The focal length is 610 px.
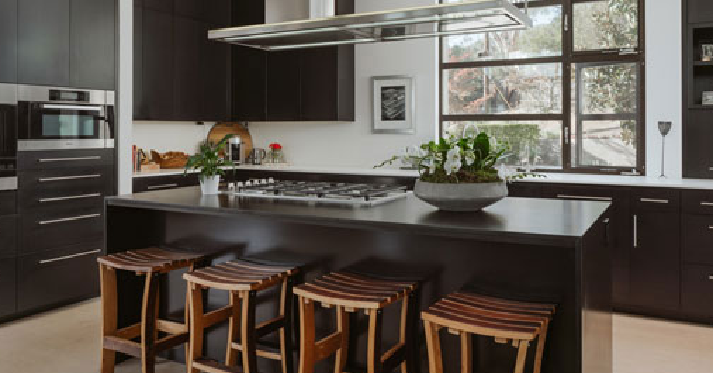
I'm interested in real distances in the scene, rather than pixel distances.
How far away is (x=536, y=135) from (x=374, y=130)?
153 cm

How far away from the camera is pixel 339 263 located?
9.06 ft

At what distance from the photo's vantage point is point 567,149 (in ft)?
16.5

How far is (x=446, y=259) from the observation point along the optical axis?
2496 mm

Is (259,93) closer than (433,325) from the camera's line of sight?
No

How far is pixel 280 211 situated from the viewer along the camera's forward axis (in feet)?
8.62

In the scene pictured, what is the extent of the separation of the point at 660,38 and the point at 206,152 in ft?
11.6

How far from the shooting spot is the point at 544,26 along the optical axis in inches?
200

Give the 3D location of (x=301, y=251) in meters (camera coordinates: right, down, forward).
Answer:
(-0.26, 0.30, 2.88)

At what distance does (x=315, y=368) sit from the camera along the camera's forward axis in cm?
286

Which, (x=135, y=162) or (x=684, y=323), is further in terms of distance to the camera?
(x=135, y=162)

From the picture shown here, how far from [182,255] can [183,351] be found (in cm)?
63

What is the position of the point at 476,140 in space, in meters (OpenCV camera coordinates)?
(0.51, -0.20, 2.56)

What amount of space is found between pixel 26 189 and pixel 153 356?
1.83m

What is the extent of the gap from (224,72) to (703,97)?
4.28 m

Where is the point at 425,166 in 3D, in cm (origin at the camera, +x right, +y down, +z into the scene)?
(30, -9, 266)

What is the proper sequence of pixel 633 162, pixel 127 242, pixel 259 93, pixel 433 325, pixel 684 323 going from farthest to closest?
pixel 259 93 → pixel 633 162 → pixel 684 323 → pixel 127 242 → pixel 433 325

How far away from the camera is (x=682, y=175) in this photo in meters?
4.54

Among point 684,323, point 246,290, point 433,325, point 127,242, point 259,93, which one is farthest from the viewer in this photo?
point 259,93

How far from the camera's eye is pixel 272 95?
603cm

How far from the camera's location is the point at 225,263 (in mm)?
2835

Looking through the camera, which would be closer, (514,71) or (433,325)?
(433,325)

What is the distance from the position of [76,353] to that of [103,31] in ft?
7.83
